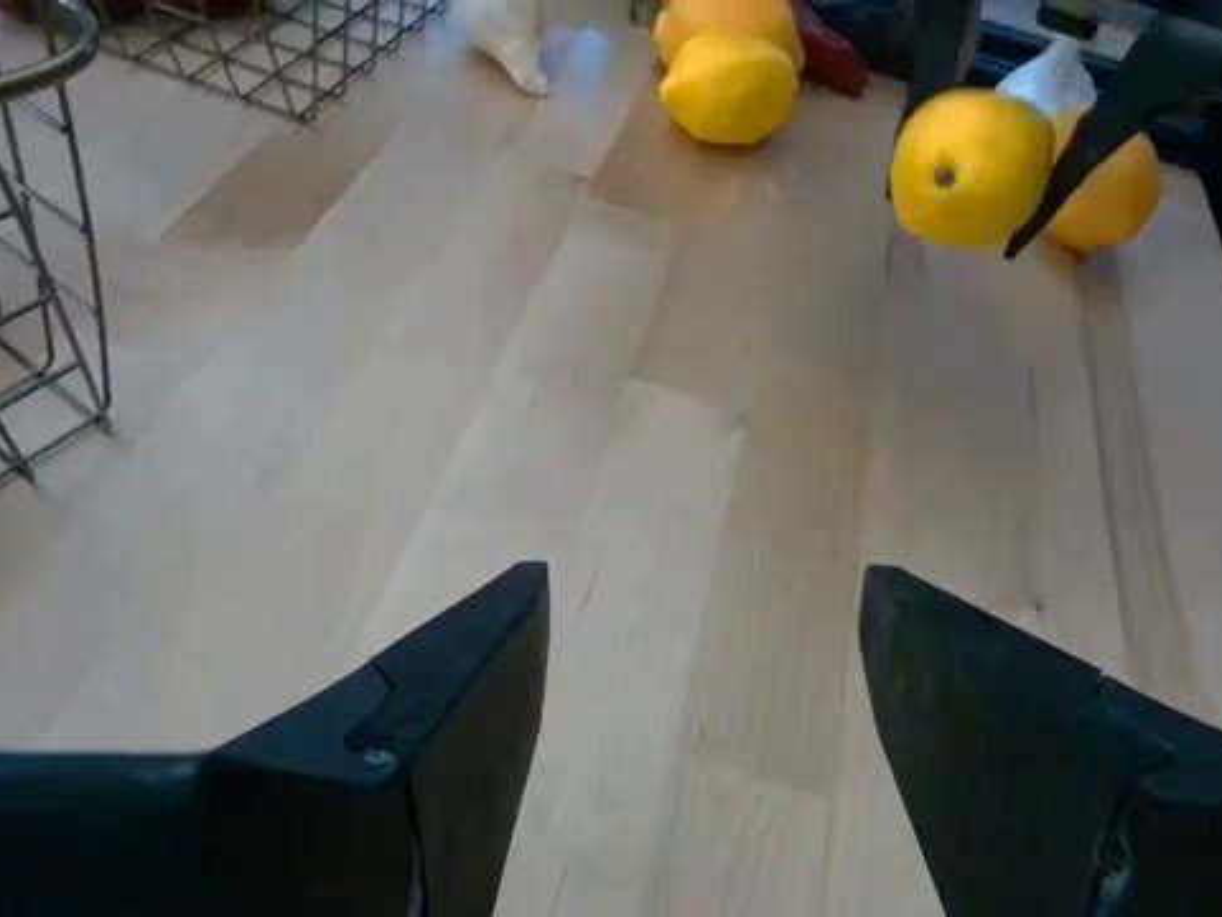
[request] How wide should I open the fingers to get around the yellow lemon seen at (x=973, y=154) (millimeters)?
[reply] About 49 mm across.
